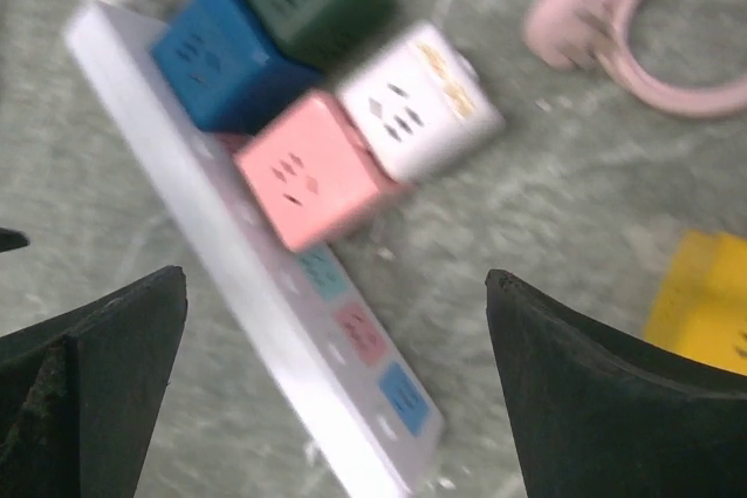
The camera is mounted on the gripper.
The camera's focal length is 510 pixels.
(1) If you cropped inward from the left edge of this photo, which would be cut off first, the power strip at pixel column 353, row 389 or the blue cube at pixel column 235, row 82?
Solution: The blue cube.
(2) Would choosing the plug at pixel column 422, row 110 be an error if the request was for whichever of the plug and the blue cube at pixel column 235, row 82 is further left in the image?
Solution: Yes.
